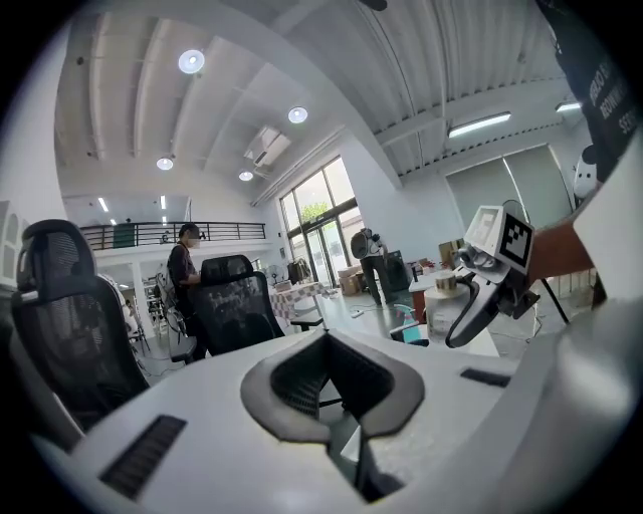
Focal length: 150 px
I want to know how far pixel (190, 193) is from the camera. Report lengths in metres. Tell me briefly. Along the camera's viewing axis, pixel (190, 193) is 4.68m out.
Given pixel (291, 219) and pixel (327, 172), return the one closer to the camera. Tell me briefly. Of pixel (291, 219) and pixel (327, 172), the shallower in depth is pixel (327, 172).
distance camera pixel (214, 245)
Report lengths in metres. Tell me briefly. The estimated depth of pixel (214, 245) from the camera is 5.18m.
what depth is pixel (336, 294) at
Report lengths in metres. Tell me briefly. Along the camera's viewing axis, pixel (336, 294) is 4.37m out.
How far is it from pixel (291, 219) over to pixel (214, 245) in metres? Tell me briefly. The actual distance between pixel (291, 219) and pixel (214, 245) is close to 3.33m.
